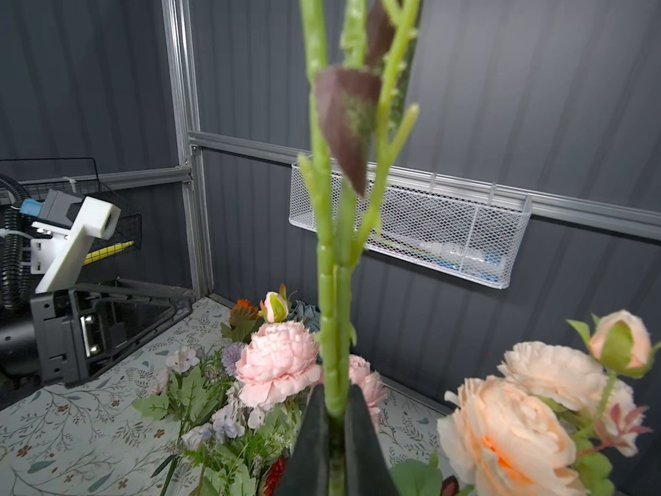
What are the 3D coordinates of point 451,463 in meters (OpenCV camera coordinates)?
(0.070, 0.116, 0.160)

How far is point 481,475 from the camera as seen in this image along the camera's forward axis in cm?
14.8

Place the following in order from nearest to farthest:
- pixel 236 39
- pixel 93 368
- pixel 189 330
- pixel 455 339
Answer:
pixel 93 368 < pixel 455 339 < pixel 236 39 < pixel 189 330

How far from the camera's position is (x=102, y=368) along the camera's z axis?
21.0 cm

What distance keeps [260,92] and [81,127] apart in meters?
0.376

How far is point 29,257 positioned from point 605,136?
67.8cm

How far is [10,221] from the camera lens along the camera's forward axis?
0.770ft

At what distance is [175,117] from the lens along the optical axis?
75.0cm

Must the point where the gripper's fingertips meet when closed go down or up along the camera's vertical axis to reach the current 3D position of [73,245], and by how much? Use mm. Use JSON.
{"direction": "up", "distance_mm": 51}

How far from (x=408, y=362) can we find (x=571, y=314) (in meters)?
0.337

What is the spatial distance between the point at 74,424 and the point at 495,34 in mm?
958

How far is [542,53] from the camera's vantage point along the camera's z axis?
0.384m

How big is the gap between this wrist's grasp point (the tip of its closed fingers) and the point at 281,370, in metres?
0.136

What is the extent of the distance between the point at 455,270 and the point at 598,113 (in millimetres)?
283

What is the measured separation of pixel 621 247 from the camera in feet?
1.337

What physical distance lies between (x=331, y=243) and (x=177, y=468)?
60.7cm

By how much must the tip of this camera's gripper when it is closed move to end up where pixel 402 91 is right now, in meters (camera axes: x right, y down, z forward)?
(0.017, -0.086, -0.026)

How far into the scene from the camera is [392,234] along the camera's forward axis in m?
0.505

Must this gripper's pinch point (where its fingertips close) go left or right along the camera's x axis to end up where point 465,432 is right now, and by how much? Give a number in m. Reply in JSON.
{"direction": "right", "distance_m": 0.077}

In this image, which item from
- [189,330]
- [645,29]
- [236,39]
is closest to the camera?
[645,29]

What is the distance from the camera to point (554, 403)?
0.179 metres

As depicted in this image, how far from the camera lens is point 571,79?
1.237 ft

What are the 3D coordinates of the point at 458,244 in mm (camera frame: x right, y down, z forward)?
(206, -6, 440)

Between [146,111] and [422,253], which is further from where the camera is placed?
[146,111]

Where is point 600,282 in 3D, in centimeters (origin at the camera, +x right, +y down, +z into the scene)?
(43.4, 5.2, 43.3)

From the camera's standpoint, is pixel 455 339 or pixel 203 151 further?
pixel 203 151

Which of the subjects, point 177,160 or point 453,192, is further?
point 177,160
